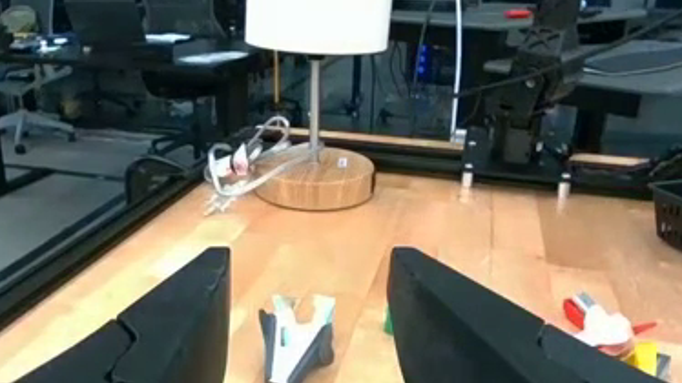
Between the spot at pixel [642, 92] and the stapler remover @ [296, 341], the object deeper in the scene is the spot at pixel [642, 92].
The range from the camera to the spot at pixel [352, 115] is 359.7 cm.
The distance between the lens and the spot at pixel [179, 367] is 6.4 cm.
